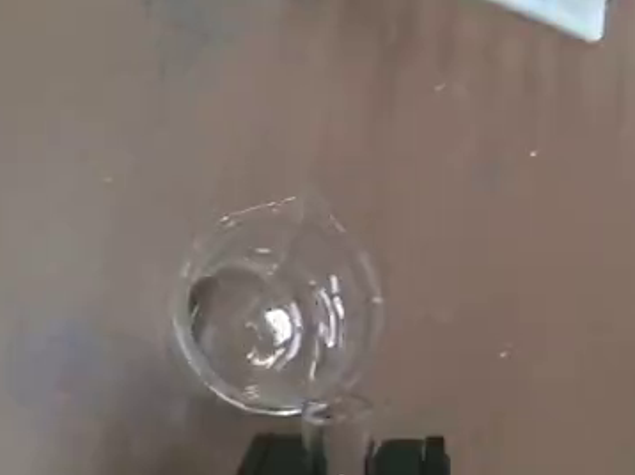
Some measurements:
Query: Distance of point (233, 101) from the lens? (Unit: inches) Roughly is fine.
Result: 15 in, roughly.
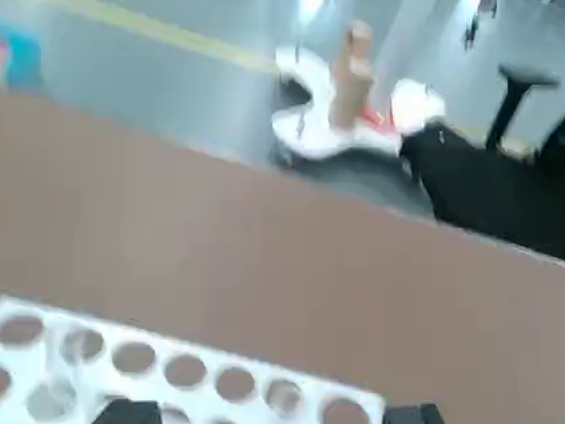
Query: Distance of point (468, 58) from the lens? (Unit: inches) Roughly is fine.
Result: 146 in, roughly.
